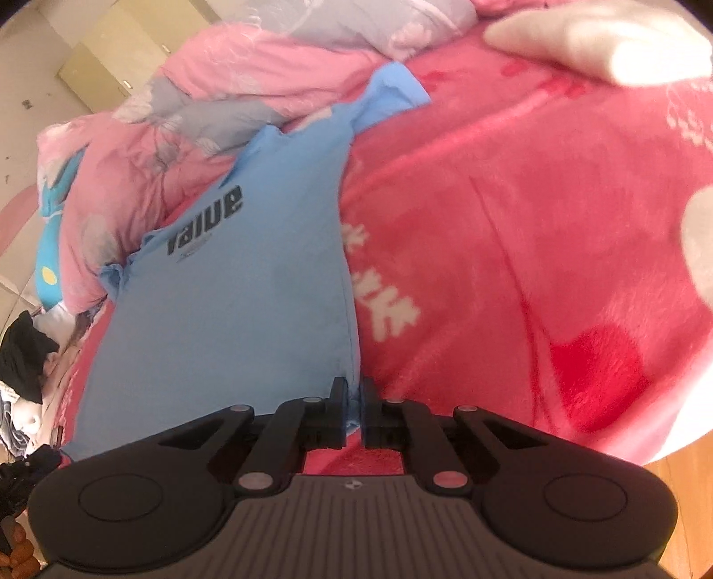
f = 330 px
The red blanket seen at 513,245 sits 0.17 m from the camera.
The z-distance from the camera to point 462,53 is 0.38 m.
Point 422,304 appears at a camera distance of 0.17 m.
